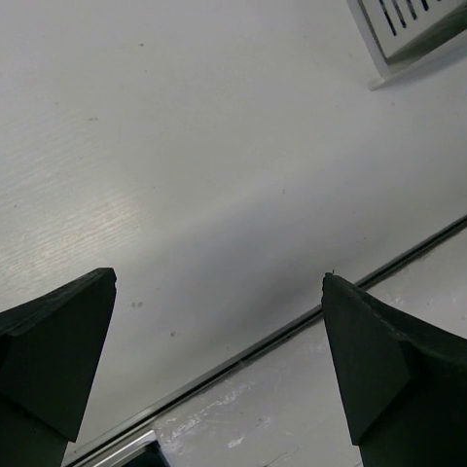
Depth of the organizer at column 407, row 29 from the viewer in inches? -> 12
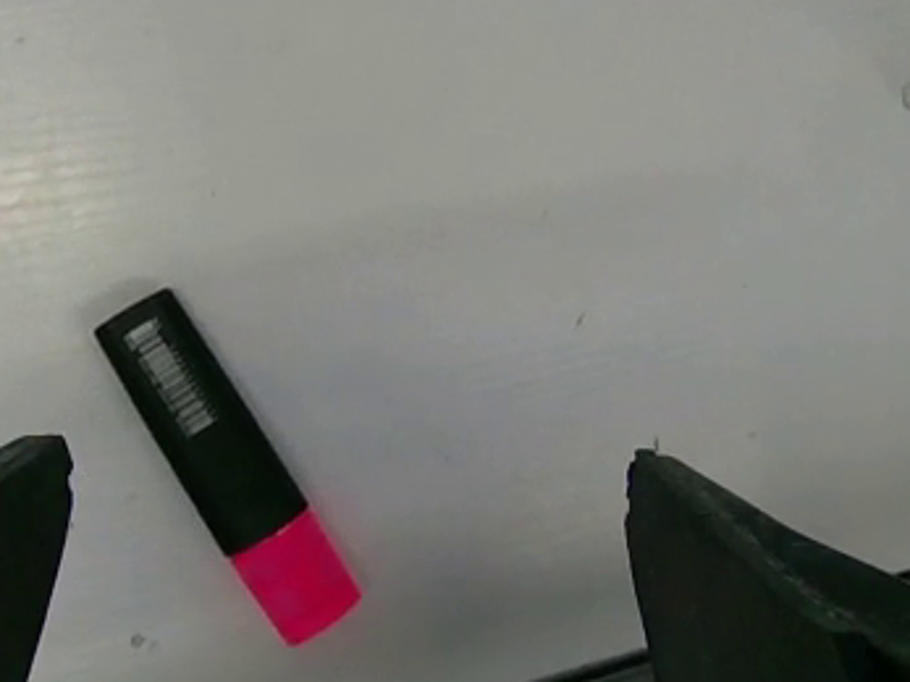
Depth of the pink marker at column 232, row 502 from the viewer in inches? -> 11
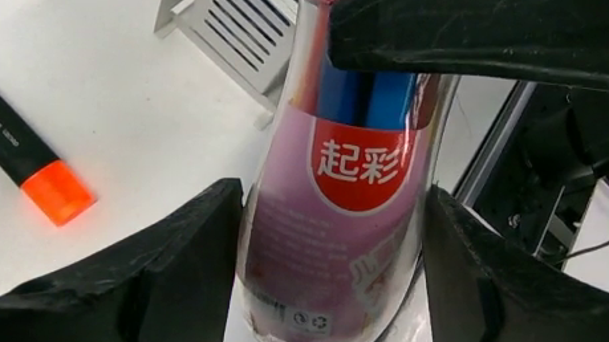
Depth of the orange marker at column 19, row 149 from the viewer in inches? -> 12
